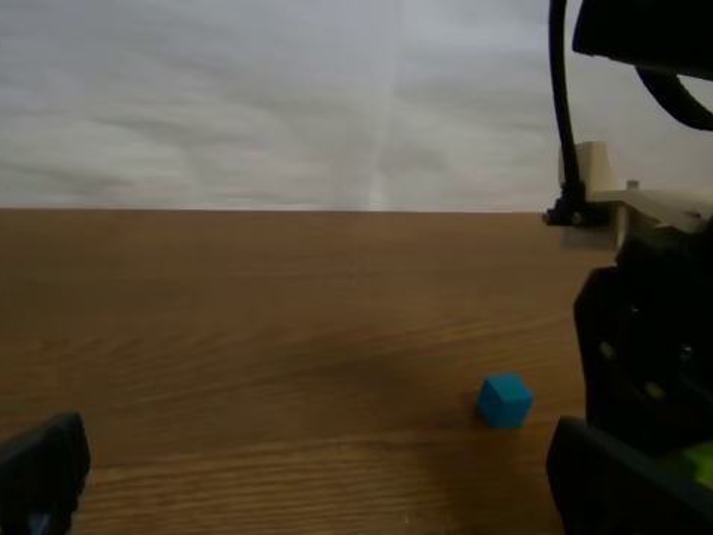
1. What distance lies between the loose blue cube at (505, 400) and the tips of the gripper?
~0.283 meters
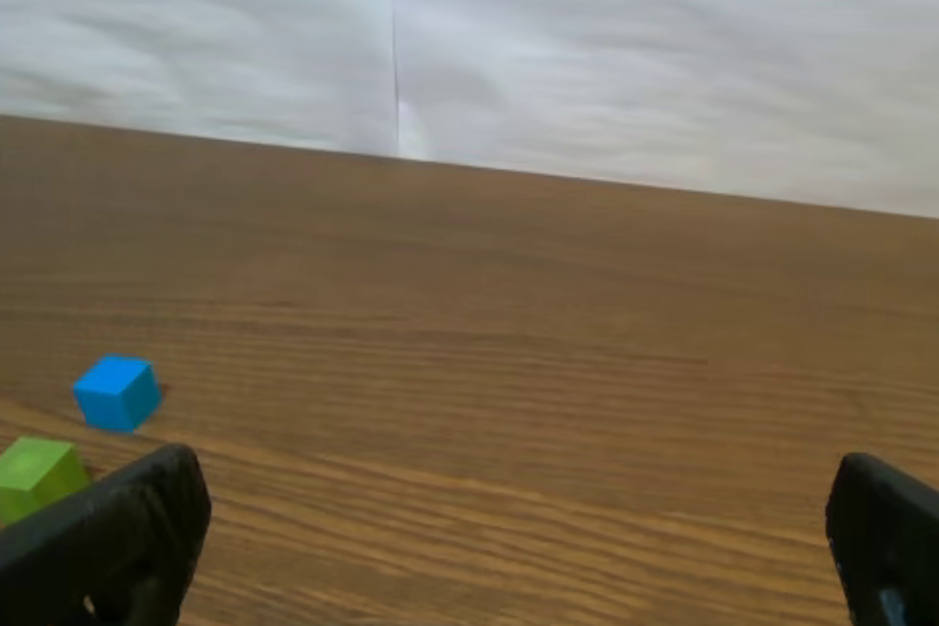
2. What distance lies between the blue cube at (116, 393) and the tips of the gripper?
~0.296 meters
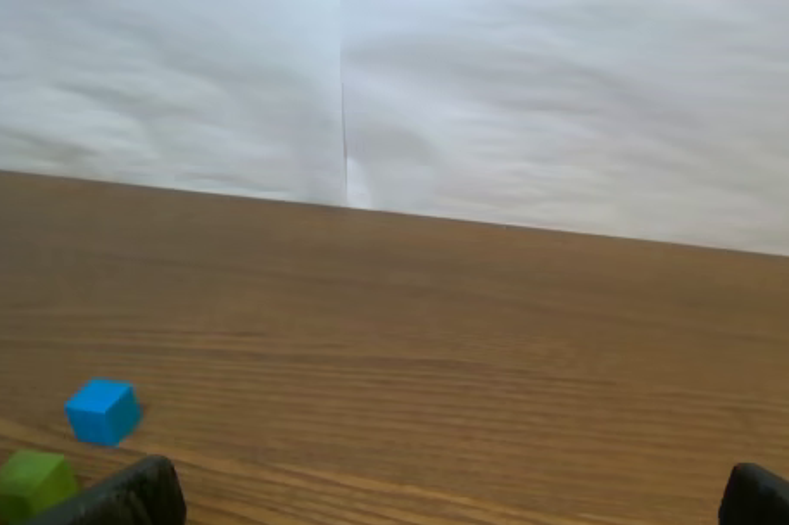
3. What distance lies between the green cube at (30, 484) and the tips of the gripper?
~0.270 meters
